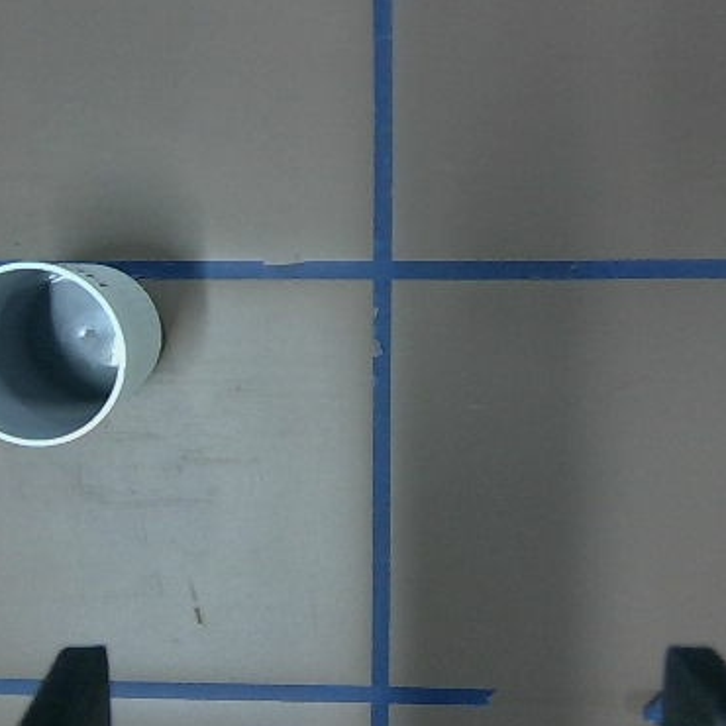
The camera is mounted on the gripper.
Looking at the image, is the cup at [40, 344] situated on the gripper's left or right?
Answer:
left
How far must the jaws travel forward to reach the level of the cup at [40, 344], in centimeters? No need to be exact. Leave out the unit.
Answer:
34
